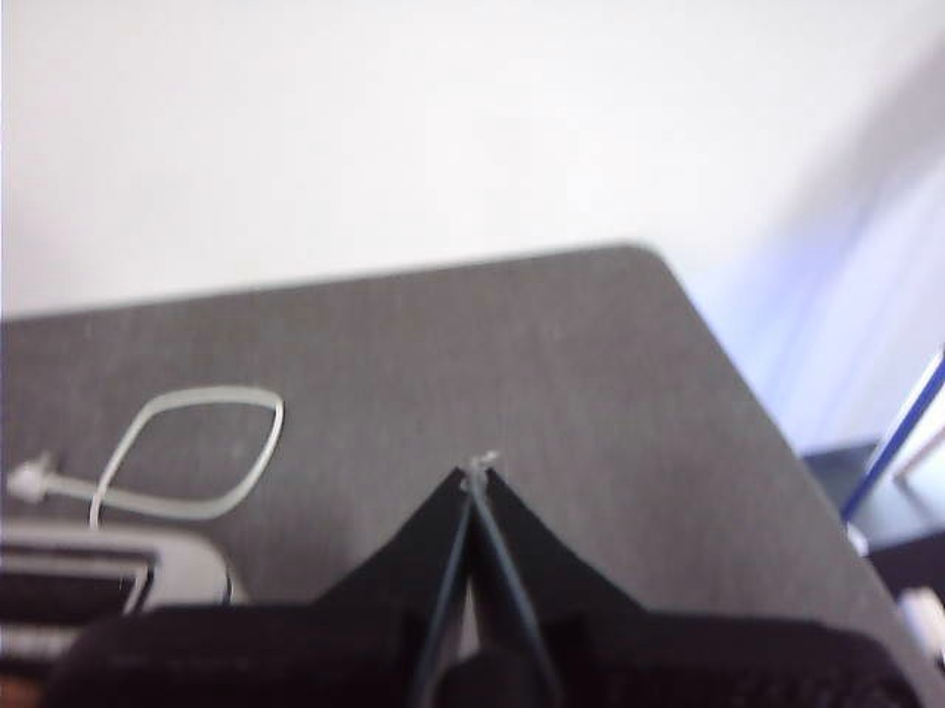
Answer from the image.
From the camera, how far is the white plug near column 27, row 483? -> ~64.3 centimetres
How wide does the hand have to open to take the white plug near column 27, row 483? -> ~3.8 centimetres
